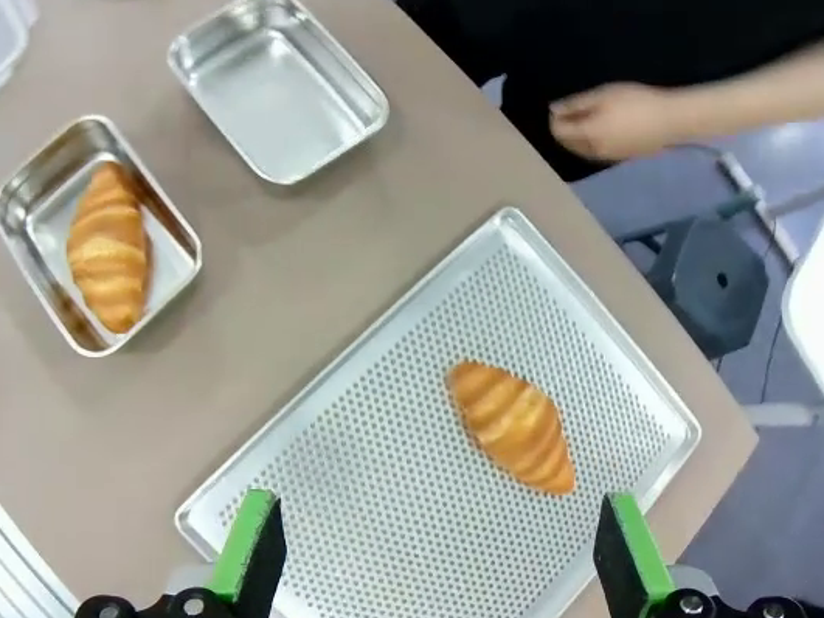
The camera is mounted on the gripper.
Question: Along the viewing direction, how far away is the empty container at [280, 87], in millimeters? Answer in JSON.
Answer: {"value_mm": 472}

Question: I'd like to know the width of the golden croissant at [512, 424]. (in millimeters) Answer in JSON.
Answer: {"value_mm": 70}

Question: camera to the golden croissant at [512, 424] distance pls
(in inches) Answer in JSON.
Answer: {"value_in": 17.4}

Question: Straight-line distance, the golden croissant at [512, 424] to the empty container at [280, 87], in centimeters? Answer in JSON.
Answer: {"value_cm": 36.8}

